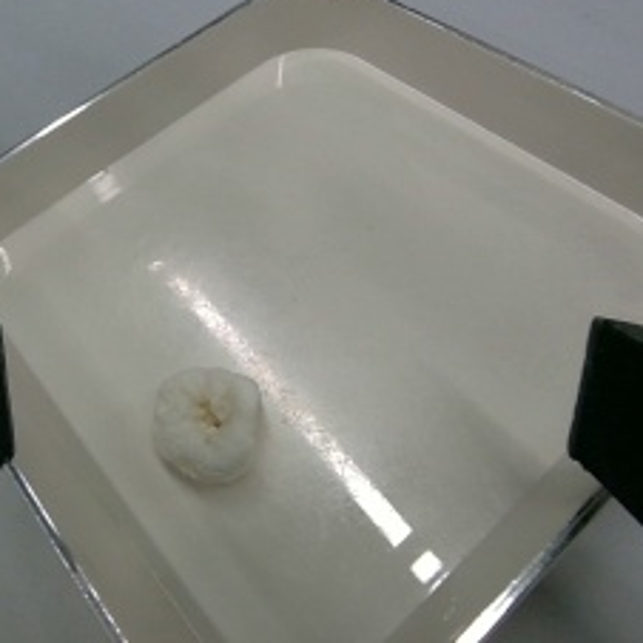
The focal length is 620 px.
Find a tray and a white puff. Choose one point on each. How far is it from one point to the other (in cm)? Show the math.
Tray: pixel (339, 211), depth ≈ 15.8 cm
White puff: pixel (209, 399), depth ≈ 12.5 cm
Offset in the image plane ≈ 5.3 cm
Depth offset = 15.8 - 12.5 = 3.3 cm
Straight-line distance = sqrt(offset in the image plane^2 + depth offset^2) = sqrt(5.3^2 + 3.3^2) = 6.2 cm
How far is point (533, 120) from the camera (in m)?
0.154
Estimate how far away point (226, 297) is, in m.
0.149
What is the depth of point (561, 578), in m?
0.109
